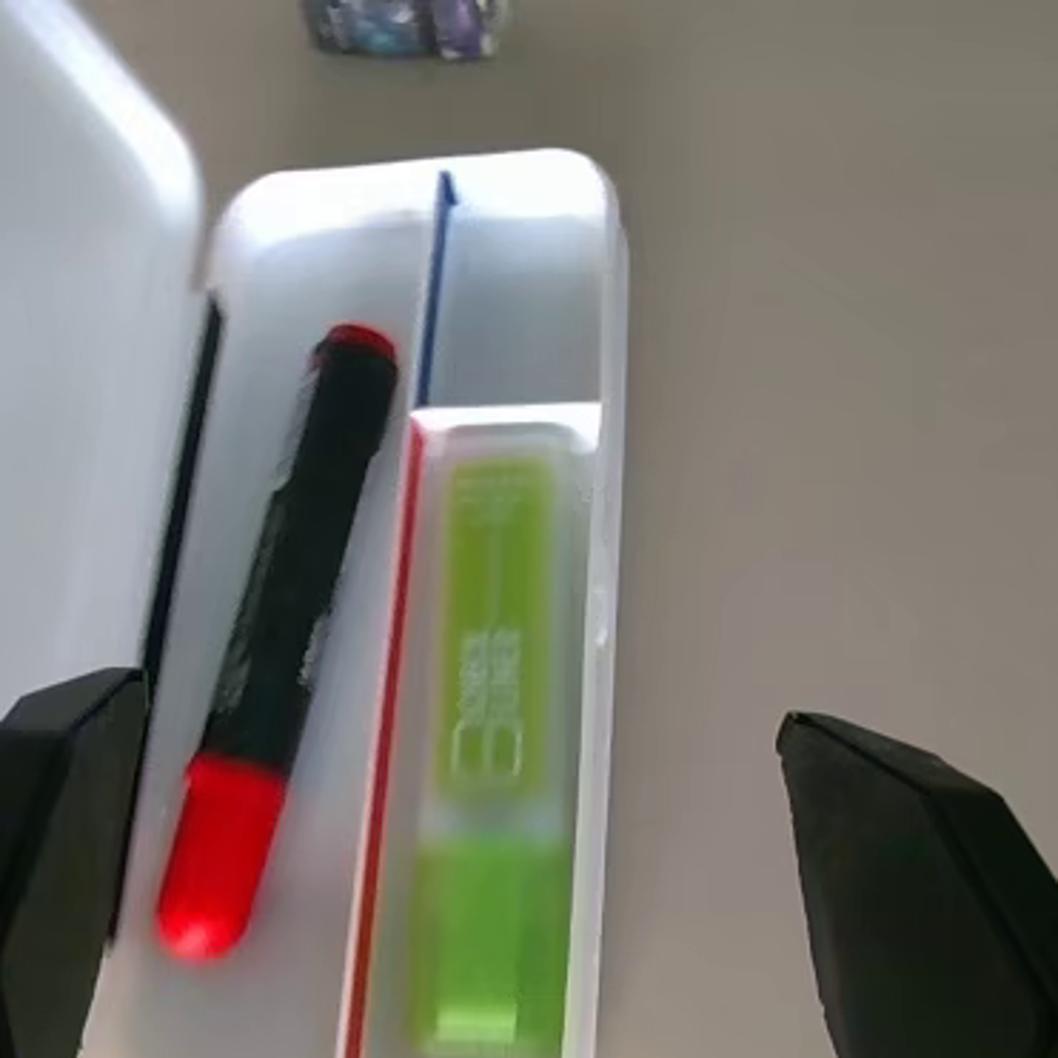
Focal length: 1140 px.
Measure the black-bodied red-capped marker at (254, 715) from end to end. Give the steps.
True size ≈ 12.7 cm
Edges: (189, 956), (361, 326)
Size in the image = √((361 − 189)² + (956 − 326)²) = 653 px
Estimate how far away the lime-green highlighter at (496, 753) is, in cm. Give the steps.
True size ≈ 2.4 cm
Edges: (429, 751), (571, 757)
Size in the image = √((571 − 429)² + (757 − 751)²) = 142 px
Depth = focal length × true size ÷ size in the image = 1140 × 2.4 ÷ 142 = 19.3 cm
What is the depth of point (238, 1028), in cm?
19.7
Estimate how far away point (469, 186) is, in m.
0.238
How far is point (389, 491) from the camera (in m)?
0.227
